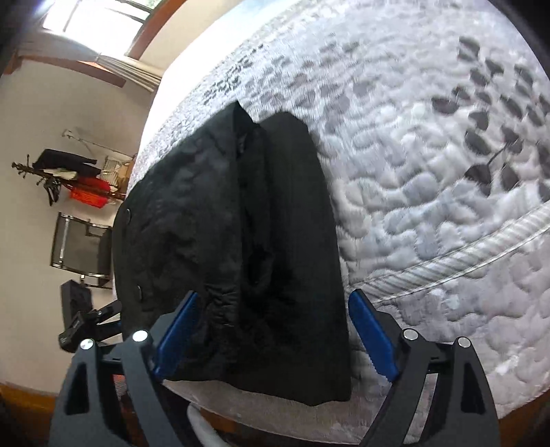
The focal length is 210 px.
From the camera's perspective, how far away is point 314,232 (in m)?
0.129

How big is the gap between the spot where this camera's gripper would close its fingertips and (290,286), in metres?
0.010

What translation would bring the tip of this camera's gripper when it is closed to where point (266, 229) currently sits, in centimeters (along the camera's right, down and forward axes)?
(-0.6, -3.9, 0.2)

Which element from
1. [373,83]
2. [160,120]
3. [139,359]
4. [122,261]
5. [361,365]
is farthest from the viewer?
[160,120]

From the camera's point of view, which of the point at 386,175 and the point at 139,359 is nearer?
the point at 139,359

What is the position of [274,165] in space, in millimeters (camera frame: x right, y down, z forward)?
(0, -48, 144)

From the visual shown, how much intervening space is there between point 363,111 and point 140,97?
8.041ft

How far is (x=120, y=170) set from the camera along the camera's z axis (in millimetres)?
1955

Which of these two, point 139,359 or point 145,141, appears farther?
point 145,141

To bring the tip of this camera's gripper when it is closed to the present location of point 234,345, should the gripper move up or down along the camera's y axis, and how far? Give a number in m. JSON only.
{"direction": "down", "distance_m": 0.036}

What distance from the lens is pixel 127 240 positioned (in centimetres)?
19.7

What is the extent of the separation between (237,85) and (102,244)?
6.368 feet

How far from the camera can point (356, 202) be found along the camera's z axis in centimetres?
13.7

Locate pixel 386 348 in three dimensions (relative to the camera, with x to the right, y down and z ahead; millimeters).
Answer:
(44, 44, 65)

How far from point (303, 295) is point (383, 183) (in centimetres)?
9.0

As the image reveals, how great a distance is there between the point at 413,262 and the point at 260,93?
0.863ft

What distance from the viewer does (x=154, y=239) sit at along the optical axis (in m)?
0.150

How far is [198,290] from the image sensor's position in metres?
0.130

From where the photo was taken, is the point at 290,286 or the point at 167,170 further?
the point at 167,170

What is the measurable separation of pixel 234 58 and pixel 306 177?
0.468m

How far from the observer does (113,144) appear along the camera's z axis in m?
1.931

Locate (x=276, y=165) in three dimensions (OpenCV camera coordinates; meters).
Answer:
(0.001, -0.048, 0.143)

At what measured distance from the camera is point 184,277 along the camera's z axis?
137 mm

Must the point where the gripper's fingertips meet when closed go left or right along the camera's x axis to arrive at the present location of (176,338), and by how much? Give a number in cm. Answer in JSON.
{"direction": "left", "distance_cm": 4.5}

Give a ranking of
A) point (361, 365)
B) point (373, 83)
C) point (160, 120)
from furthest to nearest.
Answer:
point (160, 120), point (373, 83), point (361, 365)

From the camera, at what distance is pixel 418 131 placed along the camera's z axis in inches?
4.30

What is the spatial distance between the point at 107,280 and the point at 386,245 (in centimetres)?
195.8
